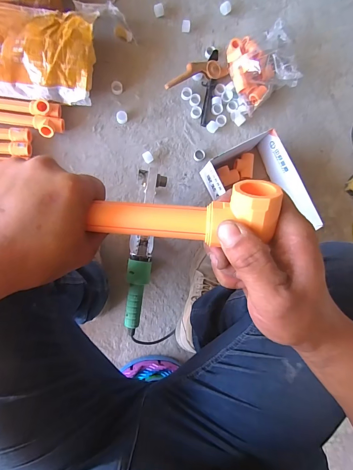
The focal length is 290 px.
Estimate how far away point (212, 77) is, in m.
0.746
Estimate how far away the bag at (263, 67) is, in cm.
76.6
